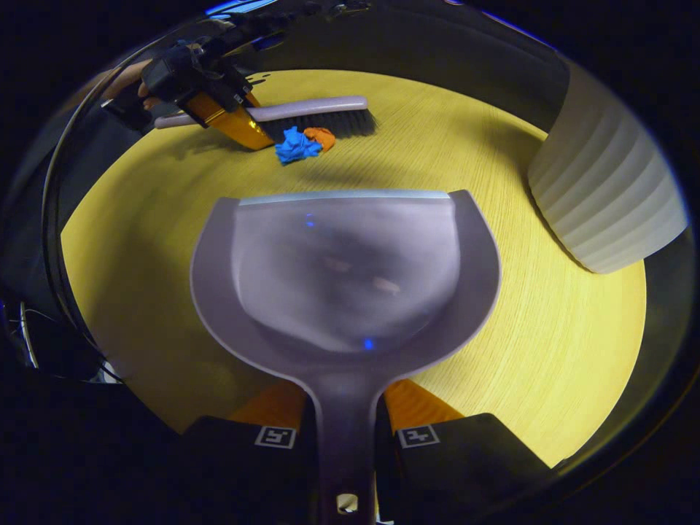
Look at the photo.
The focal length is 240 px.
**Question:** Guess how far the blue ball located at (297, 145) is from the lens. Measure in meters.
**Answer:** 0.202 meters

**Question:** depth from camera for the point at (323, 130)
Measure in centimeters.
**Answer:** 20.6 centimeters

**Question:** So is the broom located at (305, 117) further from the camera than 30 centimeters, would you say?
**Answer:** No

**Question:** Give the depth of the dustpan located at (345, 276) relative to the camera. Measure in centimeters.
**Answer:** 15.8 centimeters

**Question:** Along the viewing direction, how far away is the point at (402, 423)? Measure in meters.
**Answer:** 0.074 meters

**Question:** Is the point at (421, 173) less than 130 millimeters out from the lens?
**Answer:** No

